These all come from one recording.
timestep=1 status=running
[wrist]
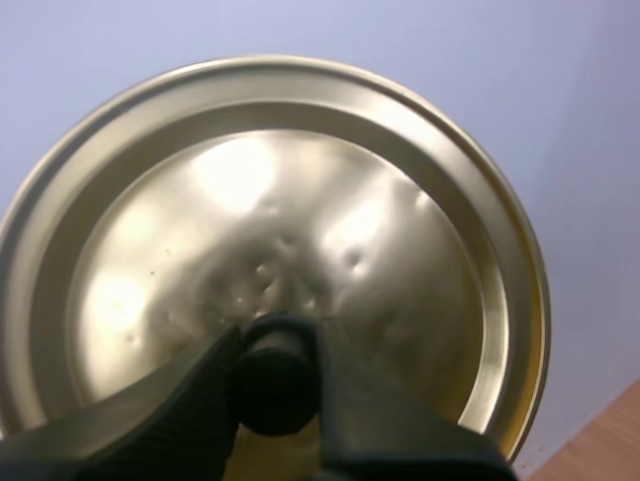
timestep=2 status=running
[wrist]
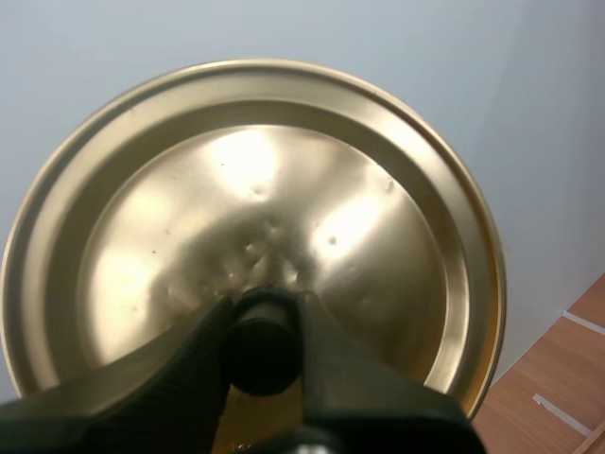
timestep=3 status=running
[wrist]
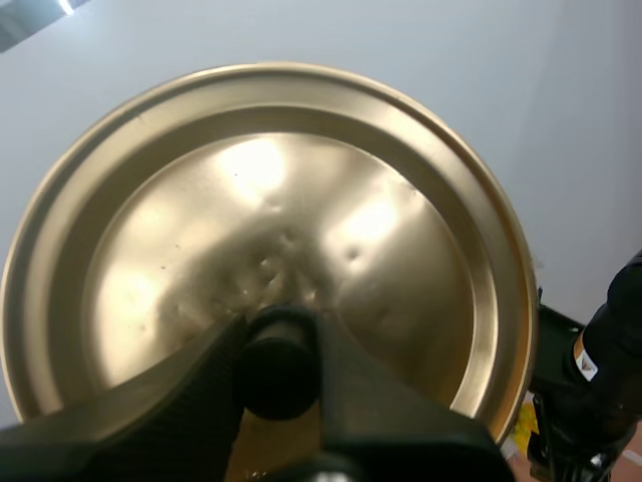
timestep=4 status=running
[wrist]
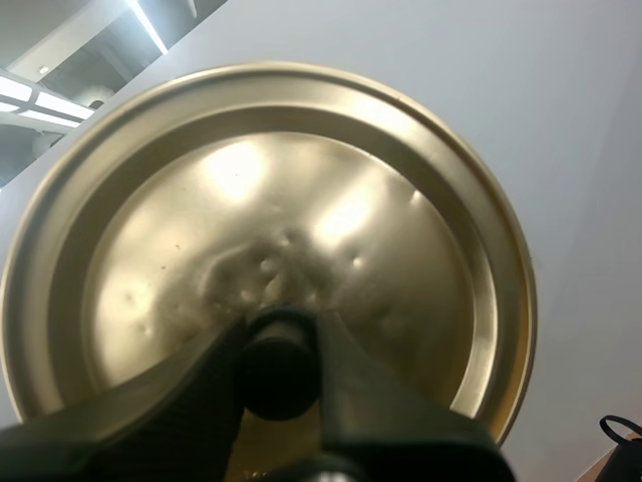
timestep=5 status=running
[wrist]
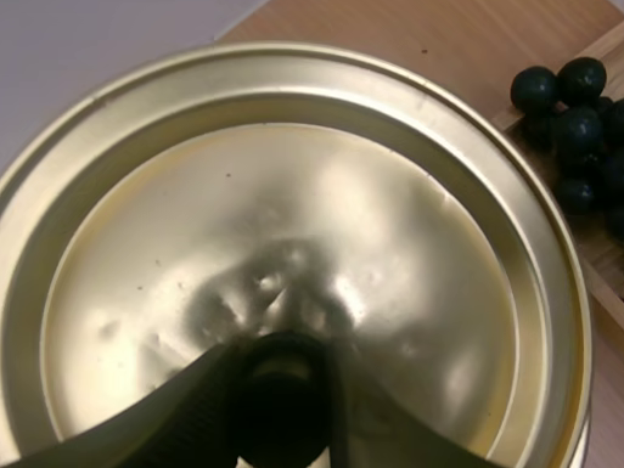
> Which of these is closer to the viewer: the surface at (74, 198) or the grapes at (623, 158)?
the surface at (74, 198)
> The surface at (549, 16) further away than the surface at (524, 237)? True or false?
true
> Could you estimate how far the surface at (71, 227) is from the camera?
15.7 cm
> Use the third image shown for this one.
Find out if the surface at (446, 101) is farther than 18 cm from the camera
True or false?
true
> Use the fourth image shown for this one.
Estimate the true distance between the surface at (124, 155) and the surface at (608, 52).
54.8 cm
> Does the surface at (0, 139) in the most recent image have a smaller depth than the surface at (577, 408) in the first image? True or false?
true
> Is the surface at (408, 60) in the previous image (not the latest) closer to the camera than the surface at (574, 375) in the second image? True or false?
true
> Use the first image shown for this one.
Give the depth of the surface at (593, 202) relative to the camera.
46.2 cm
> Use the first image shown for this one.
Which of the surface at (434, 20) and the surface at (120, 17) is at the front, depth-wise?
the surface at (120, 17)
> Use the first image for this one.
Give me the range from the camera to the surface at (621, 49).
42.6 cm
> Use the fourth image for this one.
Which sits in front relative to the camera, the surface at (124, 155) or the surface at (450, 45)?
the surface at (124, 155)
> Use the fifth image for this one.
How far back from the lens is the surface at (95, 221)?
15.8 cm
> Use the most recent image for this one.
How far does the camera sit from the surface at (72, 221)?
15.7 cm
